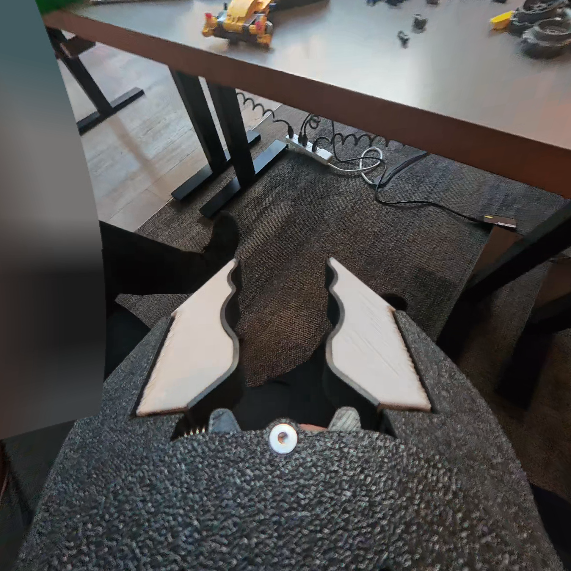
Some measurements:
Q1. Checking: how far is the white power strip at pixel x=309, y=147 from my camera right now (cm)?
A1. ~116cm

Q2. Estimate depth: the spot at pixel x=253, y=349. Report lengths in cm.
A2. ~81cm

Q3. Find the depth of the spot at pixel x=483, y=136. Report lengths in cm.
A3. ~19cm

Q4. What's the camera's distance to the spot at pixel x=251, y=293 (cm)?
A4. ~90cm

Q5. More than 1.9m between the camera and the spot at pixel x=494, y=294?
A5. no

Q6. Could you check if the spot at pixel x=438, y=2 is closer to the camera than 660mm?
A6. yes

